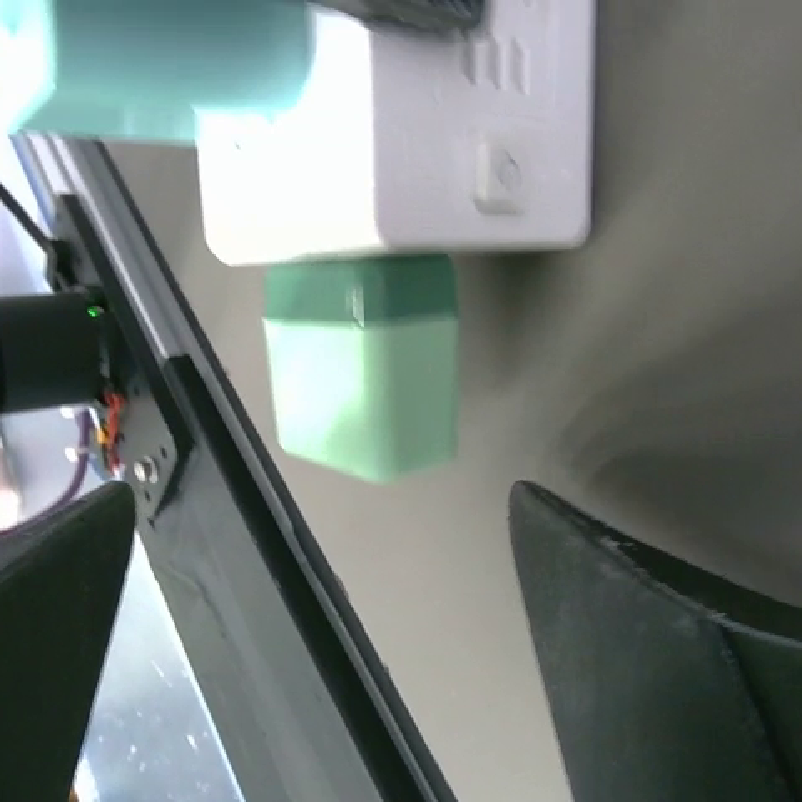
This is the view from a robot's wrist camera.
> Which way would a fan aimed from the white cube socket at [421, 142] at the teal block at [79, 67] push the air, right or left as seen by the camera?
Left.
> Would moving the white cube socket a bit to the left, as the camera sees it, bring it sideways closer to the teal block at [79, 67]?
Yes.
